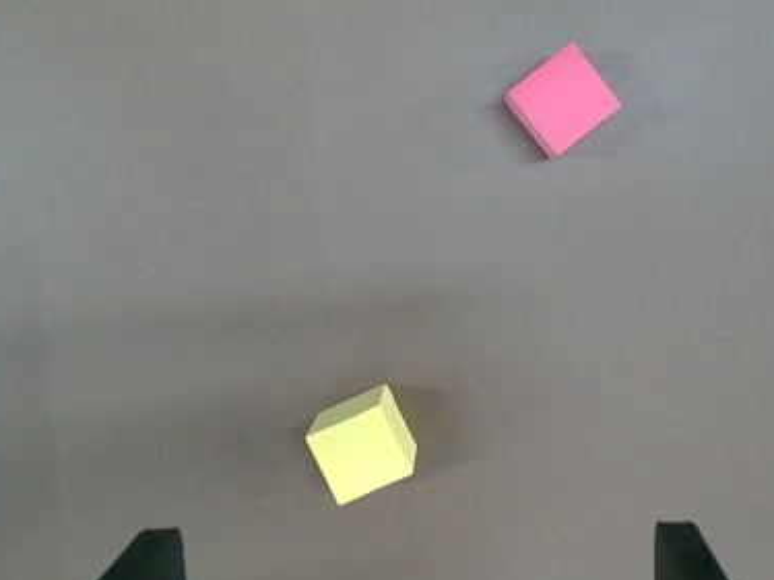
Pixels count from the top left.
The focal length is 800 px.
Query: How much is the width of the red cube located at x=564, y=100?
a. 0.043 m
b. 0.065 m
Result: b.
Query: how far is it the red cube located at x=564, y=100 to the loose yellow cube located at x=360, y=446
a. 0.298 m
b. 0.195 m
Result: a.
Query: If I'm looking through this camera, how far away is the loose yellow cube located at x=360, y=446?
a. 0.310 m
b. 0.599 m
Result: b.
